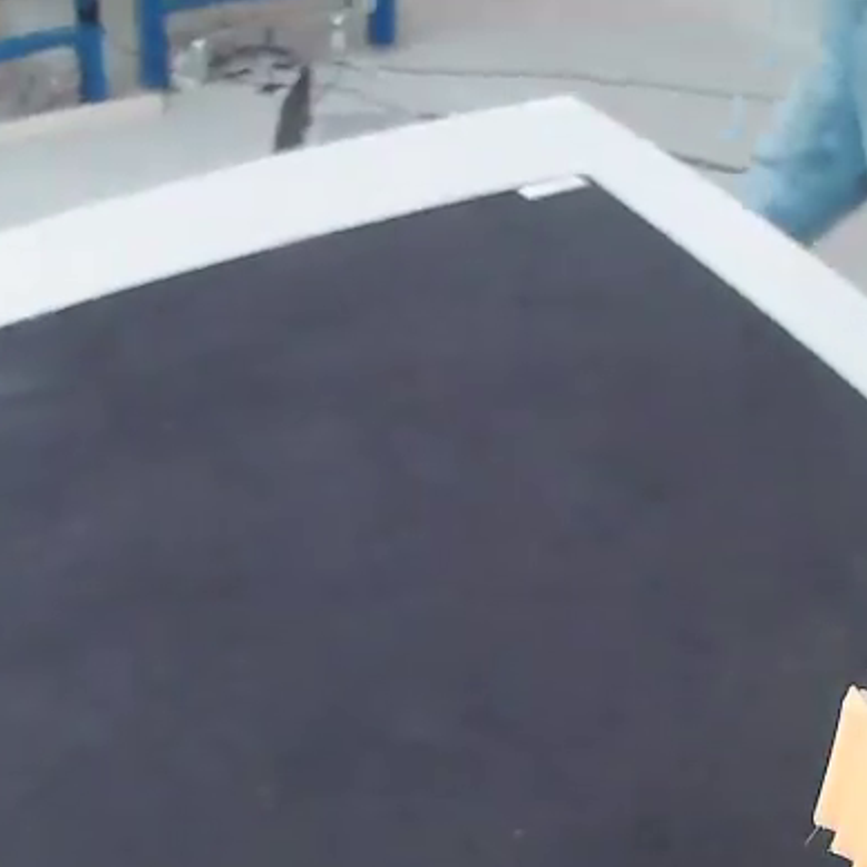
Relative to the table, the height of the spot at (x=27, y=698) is 0.0 cm.
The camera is 47.7 cm above the table.
